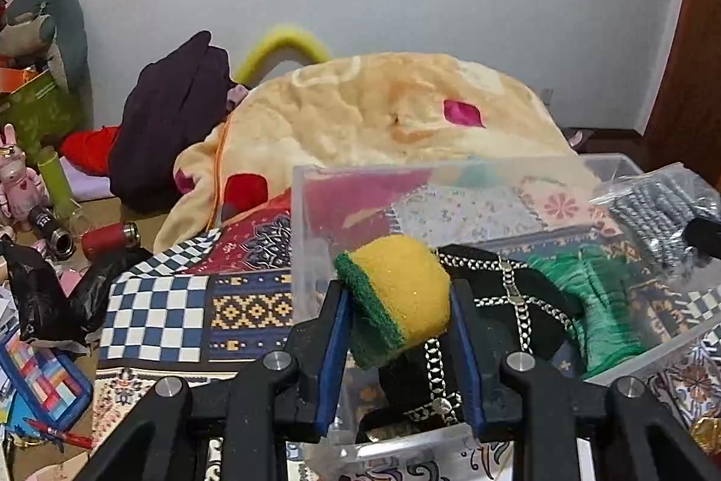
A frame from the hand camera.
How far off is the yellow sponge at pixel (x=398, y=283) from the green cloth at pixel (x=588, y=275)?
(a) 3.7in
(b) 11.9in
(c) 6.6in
c
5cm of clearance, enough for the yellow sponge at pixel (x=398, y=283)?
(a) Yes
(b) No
a
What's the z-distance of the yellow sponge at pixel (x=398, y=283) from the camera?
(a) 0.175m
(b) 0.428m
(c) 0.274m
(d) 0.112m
d
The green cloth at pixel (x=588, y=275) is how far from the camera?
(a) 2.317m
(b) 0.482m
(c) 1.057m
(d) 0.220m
d
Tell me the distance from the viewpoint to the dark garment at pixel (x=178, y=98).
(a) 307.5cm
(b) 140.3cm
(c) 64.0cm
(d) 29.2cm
c
